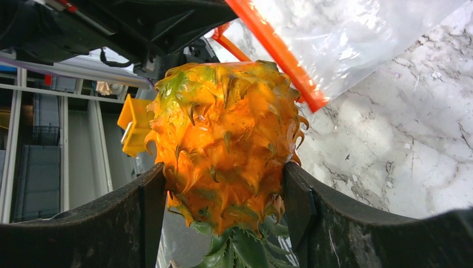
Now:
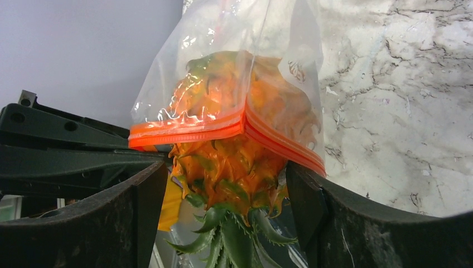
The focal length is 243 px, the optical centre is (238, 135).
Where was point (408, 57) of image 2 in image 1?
[435, 38]
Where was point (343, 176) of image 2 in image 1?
[332, 136]
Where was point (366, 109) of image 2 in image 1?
[377, 79]
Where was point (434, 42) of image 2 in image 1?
[464, 30]
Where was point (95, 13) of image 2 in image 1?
out of view
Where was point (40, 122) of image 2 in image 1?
moved
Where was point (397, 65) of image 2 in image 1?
[422, 44]
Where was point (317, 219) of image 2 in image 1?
on the gripper
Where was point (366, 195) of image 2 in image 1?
[346, 156]
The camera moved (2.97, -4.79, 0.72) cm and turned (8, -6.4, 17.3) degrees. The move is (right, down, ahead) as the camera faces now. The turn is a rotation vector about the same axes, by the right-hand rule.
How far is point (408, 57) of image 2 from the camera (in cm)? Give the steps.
Match in image 1: (435, 38)
Lens distortion: small
With the camera's turn undone = (435, 38) rotated by (-8, 6.4, -17.3) degrees = (434, 9)
Disparity in y = 9 - 57 = -48 px
Pixels from centre = 9 - 135 = -126 px
Depth = (focal length * move down - pixels from centre * move ahead) / disparity = (243 * (-4.79) - (-126) * 0.72) / (-48) = (-1163.97 - (-90.72)) / (-48) = -1073.25 / (-48) = 22.4 cm
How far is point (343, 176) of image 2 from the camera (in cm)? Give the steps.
Match in image 1: (332, 136)
Lens distortion: small
With the camera's turn undone = (332, 136) rotated by (-8, 6.4, -17.3) degrees = (366, 137)
Disparity in y = 137 - 176 = -39 px
Pixels from centre = 137 - 135 = 2 px
Depth = (focal length * move down - pixels from centre * move ahead) / disparity = (243 * (-4.79) - 2 * 0.72) / (-39) = (-1163.97 - 1.44) / (-39) = -1165.41 / (-39) = 29.9 cm
